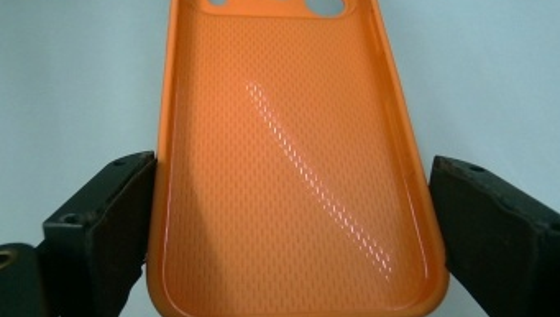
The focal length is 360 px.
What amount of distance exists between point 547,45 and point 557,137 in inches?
2.47

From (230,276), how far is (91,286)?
0.033 metres

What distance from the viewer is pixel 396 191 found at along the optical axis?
97 millimetres

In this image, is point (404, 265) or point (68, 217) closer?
point (68, 217)

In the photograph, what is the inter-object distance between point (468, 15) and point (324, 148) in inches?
7.41

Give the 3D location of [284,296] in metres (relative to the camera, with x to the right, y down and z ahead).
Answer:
(0.001, 0.031, 0.083)

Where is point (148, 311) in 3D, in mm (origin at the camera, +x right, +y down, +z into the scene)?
(-59, 68, 157)

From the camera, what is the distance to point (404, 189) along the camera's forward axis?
0.098 metres

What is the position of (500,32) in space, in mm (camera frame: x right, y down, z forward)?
(135, -78, 225)

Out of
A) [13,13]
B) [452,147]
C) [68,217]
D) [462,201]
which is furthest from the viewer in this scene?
[13,13]

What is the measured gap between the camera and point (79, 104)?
0.636 ft

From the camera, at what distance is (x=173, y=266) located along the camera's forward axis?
8.2 cm

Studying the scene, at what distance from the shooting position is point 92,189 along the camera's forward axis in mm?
66

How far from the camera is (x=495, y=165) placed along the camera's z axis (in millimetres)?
192

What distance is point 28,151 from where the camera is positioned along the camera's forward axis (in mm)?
182

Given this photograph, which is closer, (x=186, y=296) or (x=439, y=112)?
(x=186, y=296)

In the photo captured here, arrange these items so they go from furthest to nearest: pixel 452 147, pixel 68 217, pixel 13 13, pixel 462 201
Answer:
1. pixel 13 13
2. pixel 452 147
3. pixel 462 201
4. pixel 68 217

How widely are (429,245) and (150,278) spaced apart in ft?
0.215

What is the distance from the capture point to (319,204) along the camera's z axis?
0.307ft

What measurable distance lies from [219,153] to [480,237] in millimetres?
63

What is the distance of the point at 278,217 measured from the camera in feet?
0.297

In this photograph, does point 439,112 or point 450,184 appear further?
point 439,112

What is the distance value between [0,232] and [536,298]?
0.207 m
